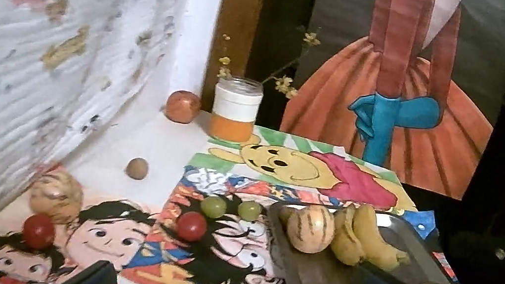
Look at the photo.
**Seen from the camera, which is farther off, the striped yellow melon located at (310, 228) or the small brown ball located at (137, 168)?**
That would be the small brown ball.

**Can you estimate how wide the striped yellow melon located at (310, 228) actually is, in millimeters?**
I'd say 49 millimeters.

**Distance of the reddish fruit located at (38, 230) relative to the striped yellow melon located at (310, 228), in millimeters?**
Around 256 millimeters, point to point.

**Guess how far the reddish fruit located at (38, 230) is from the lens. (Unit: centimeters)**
27.7 centimeters from the camera.

